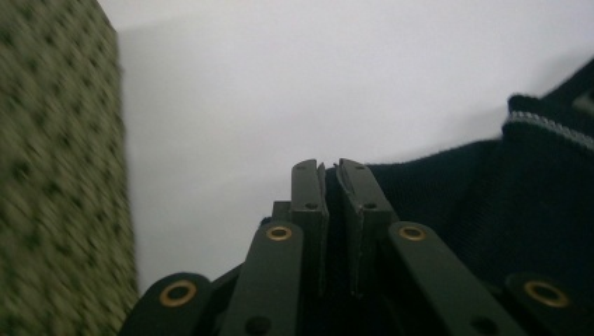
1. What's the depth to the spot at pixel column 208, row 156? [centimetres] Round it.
That's 18 cm.
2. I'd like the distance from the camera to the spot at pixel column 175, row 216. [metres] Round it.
Roughly 0.16 m from the viewpoint.
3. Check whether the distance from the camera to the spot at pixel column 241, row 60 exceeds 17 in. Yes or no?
No
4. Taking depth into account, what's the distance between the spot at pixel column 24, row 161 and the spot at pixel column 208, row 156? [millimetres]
approx 90 mm
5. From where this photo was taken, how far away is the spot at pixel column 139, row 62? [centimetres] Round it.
Maybe 22 cm.
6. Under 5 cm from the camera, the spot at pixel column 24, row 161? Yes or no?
No
